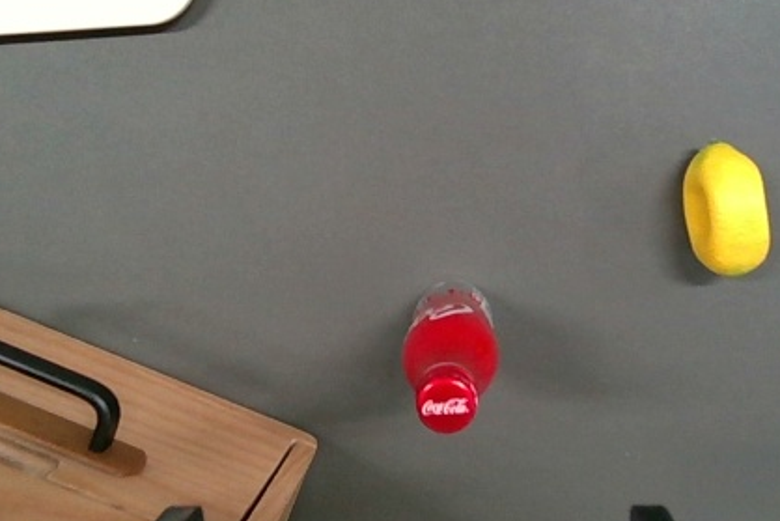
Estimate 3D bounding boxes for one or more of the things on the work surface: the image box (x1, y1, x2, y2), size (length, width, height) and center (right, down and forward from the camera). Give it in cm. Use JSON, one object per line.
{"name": "red Coca-Cola bottle", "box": [403, 282, 498, 433], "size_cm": [4.7, 3.7, 19.0], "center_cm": [3.4, 4.1, 40.2]}

